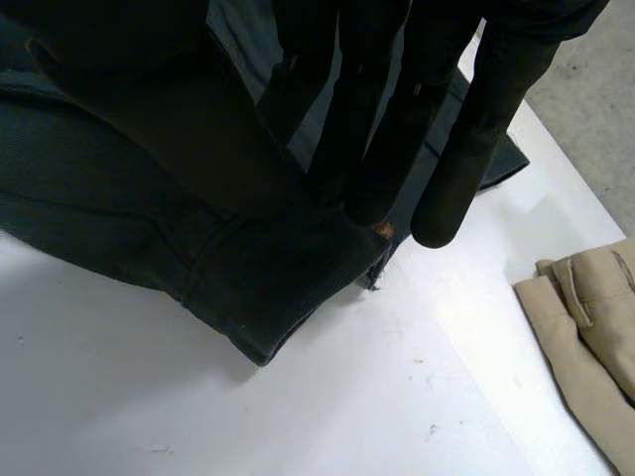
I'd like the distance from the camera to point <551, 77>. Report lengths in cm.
61.5 centimetres or so.
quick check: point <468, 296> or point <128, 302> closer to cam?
That would be point <128, 302>.
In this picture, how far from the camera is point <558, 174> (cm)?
Looks like 55.2 centimetres.
